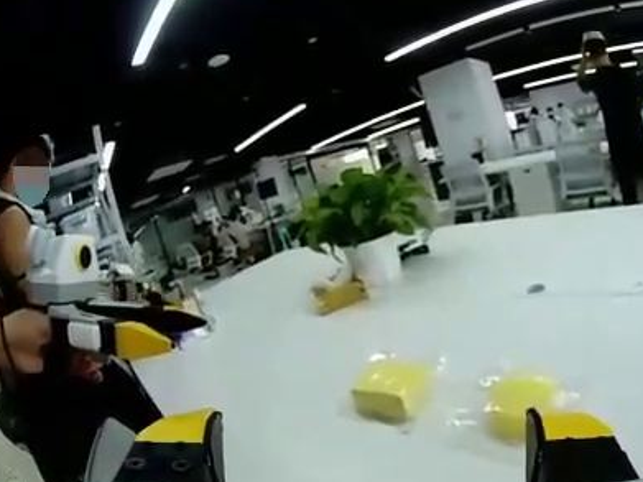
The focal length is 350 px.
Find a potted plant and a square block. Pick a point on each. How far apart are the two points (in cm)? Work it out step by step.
Potted plant: at (369, 224), depth: about 89.1 cm
Square block: at (397, 389), depth: about 41.9 cm
Gap across the image: about 26.1 cm
Depth gap = 89.1 - 41.9 = 47.2 cm
Straight-line distance = sqrt(gap across the image^2 + depth gap^2) = sqrt(26.1^2 + 47.2^2) = 53.9 cm
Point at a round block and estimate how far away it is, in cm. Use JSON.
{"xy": [522, 402], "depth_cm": 32.5}
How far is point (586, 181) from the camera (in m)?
2.745
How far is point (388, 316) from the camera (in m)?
0.747
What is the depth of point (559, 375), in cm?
38.4
